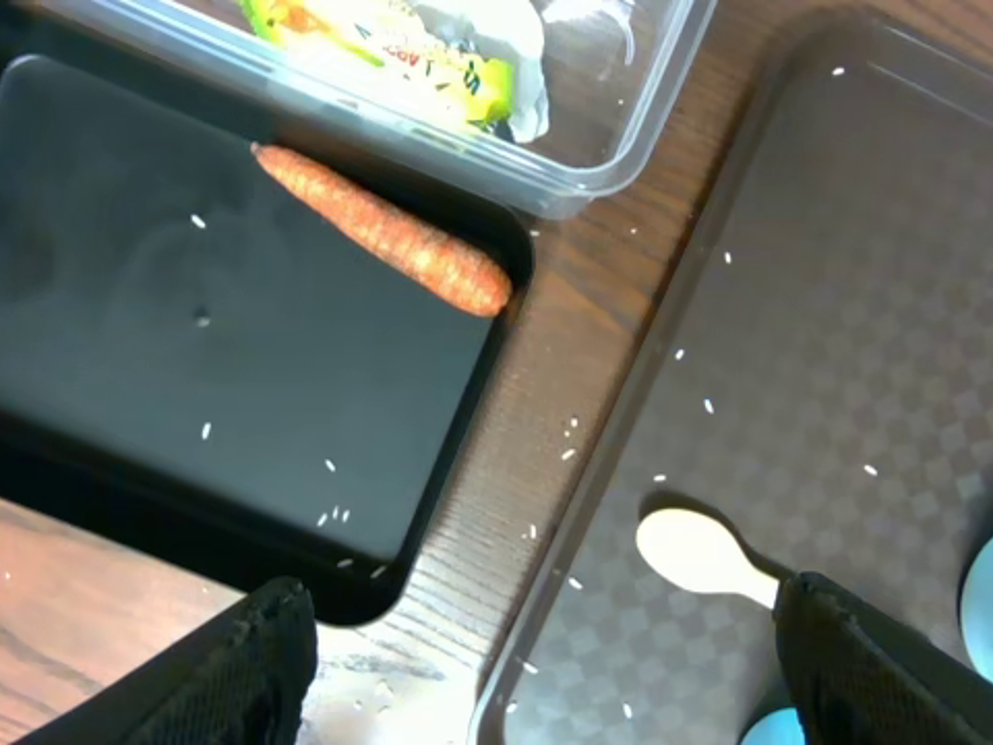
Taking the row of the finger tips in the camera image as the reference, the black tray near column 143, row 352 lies above it.
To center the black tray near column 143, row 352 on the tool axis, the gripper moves 18.2 cm left and 5.4 cm down.
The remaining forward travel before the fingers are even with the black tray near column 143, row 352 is 20.8 cm.
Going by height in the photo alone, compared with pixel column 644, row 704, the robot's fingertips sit higher.
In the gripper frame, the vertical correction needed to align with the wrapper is 7.0 cm up.
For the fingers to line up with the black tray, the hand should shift 18.2 cm left.
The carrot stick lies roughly 22.9 cm from the fingertips.
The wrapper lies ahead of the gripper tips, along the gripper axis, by 22.9 cm.
